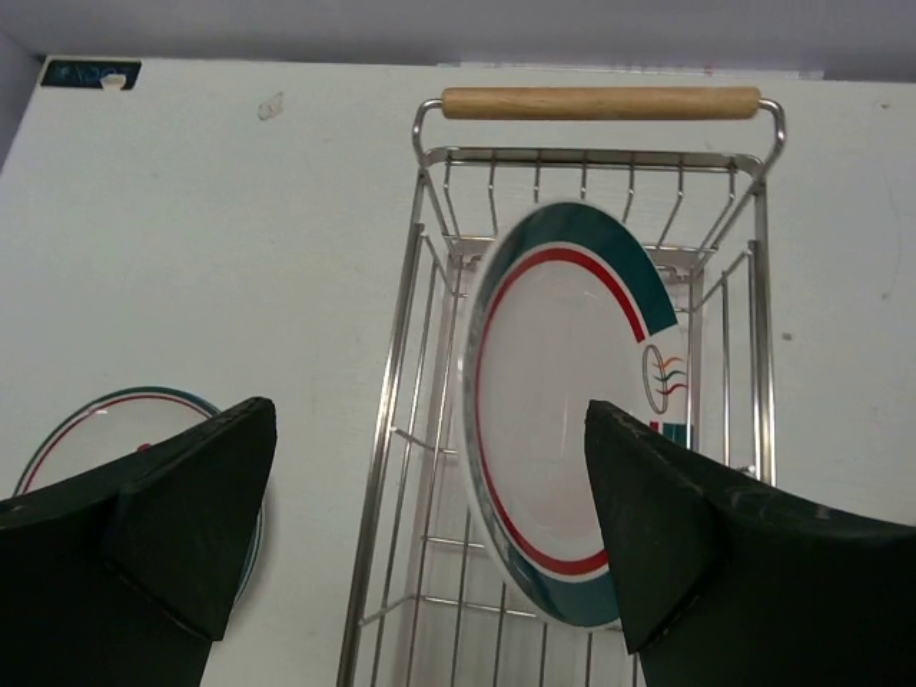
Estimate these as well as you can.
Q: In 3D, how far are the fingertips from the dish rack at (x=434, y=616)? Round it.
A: Estimated at 11in.
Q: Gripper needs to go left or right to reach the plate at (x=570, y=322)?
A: Pretty sure it's right.
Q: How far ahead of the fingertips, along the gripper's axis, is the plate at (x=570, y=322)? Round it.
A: Around 4in to go.
